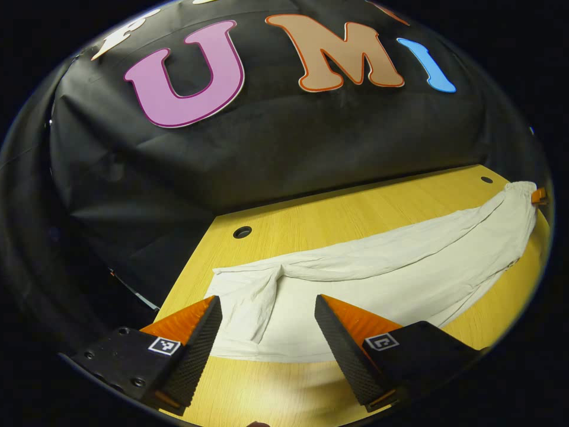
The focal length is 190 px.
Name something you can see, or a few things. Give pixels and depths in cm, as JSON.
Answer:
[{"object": "black cloth wall", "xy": [269, 149], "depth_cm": 42.9}, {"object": "yellow wooden table", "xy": [339, 214], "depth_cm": 46.2}]

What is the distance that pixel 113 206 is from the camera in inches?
16.41

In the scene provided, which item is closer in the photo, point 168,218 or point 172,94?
point 172,94

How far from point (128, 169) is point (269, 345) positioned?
0.590 metres

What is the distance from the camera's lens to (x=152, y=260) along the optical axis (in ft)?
1.877

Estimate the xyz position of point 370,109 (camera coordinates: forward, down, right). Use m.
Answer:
(0.365, -0.287, 0.217)

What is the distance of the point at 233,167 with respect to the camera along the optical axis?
1.502ft

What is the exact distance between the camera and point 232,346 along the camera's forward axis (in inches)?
7.79

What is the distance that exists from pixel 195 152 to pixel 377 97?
48.4 cm

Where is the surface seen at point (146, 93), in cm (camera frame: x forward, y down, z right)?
(27.6, -33.6, -32.2)

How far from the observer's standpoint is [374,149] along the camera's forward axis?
1.448 feet

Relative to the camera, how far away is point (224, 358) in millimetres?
179

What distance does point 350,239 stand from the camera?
364 millimetres

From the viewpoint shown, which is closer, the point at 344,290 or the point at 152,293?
the point at 344,290

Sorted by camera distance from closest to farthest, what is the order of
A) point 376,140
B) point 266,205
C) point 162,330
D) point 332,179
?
1. point 162,330
2. point 376,140
3. point 332,179
4. point 266,205

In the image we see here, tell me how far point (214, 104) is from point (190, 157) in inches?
6.56

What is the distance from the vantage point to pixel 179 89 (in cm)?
29.3

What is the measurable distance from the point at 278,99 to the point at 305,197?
340mm
